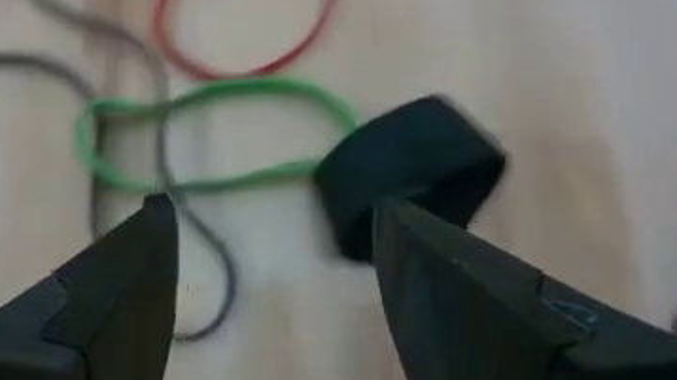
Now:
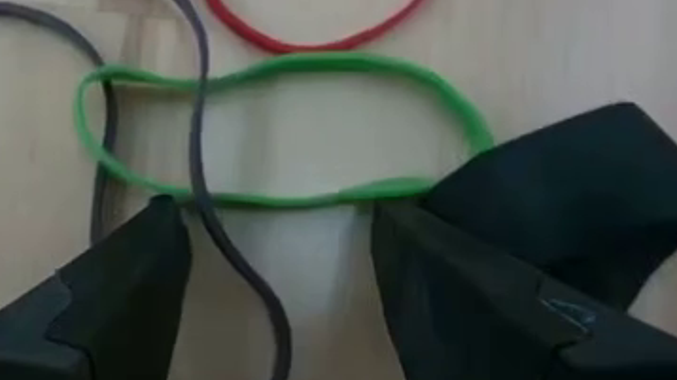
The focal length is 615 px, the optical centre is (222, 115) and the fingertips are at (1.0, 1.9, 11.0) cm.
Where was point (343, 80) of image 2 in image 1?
[259, 95]
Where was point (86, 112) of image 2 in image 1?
[82, 133]
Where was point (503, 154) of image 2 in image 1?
[360, 135]
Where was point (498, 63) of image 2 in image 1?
[364, 79]
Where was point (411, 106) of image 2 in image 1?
[306, 111]
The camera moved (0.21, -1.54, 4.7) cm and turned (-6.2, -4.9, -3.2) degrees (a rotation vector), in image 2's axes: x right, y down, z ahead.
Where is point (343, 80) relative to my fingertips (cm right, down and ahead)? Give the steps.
Same point in image 1: (259, 95)
Lens distortion: small
Corrected for the turn = (259, 95) rotated by (6.2, 4.9, 3.2) degrees = (316, 31)
Disparity in y = 31 − 80 = -49 px
Pixels from centre = 31 − 115 = -84 px
Depth = (focal length × move down − pixels from centre × move ahead) ÷ disparity = (615 × (-1.54) − (-84) × 4.7) ÷ (-49) = (-947.1 − (-394.8)) ÷ (-49) = -552.3 ÷ (-49) = 11.3 cm
Right of the camera = (x − centre x) × depth ÷ focal length = (343 − 222) × 11.3 ÷ 615 = 2.2 cm
Down from the camera = (y − centre y) × depth ÷ focal length = (80 − 115) × 11.3 ÷ 615 = -0.6 cm
From the fingertips = (right, down, depth) − fingertips = (2.2, -0.6, 11.3) − (1.0, 1.9, 11.0) = (1.2, -2.5, 0.3) cm
If I closed now, would that point be between the fingertips? no
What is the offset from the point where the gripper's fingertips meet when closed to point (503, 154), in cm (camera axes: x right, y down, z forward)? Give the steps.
Same point in image 1: (360, 135)
Lens distortion: small
Corrected for the turn = (360, 135) rotated by (6.2, 4.9, 3.2) degrees = (417, 77)
Disparity in x = 417 − 503 = -86 px
Pixels from centre = 417 − 222 = 195 px
Depth = (focal length × move right − pixels from centre × move ahead) ÷ disparity = (615 × 0.21 − 195 × 4.7) ÷ (-86) = (129.15 − 916.5) ÷ (-86) = -787.35 ÷ (-86) = 9.2 cm
Right of the camera = (x − centre x) × depth ÷ focal length = (503 − 222) × 9.2 ÷ 615 = 4.2 cm
Down from the camera = (y − centre y) × depth ÷ focal length = (154 − 115) × 9.2 ÷ 615 = 0.6 cm
From the fingertips = (right, down, depth) − fingertips = (4.2, 0.6, 9.2) − (1.0, 1.9, 11.0) = (3.2, -1.3, -1.8) cm
If I closed now, would that point be between the fingertips? no
